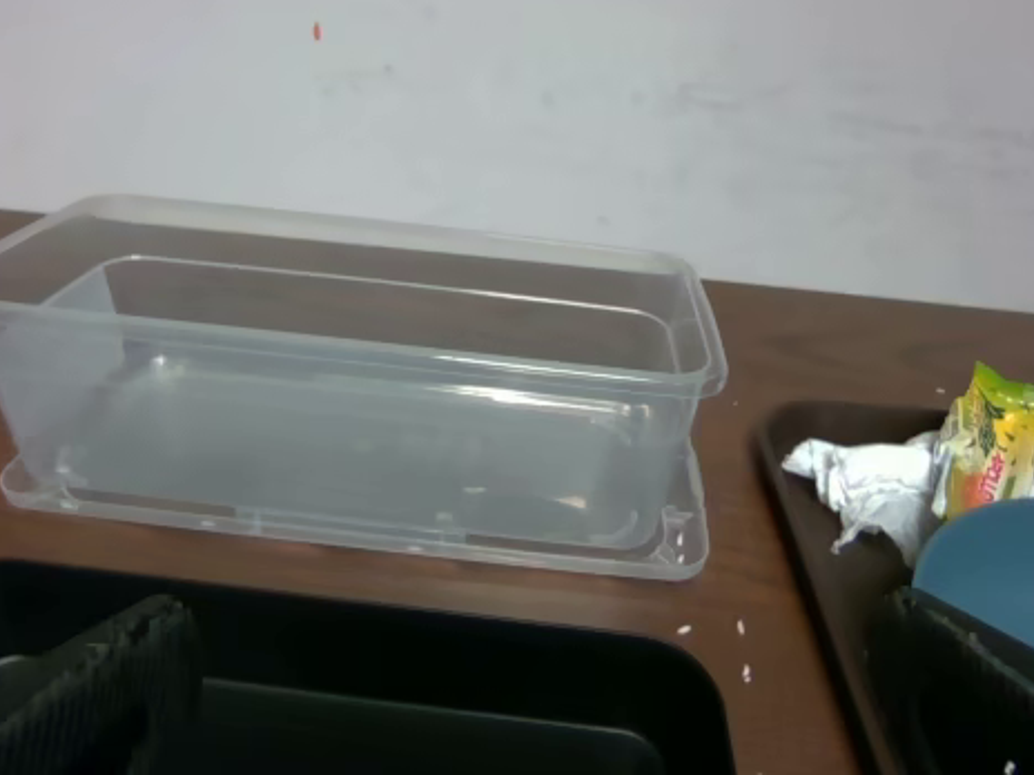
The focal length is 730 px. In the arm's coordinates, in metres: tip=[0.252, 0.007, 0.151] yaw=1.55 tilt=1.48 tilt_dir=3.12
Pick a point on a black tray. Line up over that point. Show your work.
Black tray: at (353, 687)
Going straight down, the gripper lands: below the picture
Offset right in the picture ~ -0.046 m
Offset up in the picture ~ 0.098 m
Picture right, in the arm's axes = (cos(yaw), sin(yaw)) = (cos(1.55), sin(1.55)) = (0.021, 1.000)
Picture up, in the arm's axes = (-sin(yaw), cos(yaw)) = (-1.000, 0.021)
Move = offset right * picture right + offset up * picture up = -0.046 * (0.021, 1.000) + 0.098 * (-1.000, 0.021) = (-0.099, -0.044) m
Target = tip + move = (0.252, 0.007) + (-0.099, -0.044) = (0.153, -0.037) m
Length of the move = sqrt((-0.099)**2 + (-0.044)**2) = 0.108 m
Already lined up (within 0.02 m)? 0.108 >= 0.02, so no
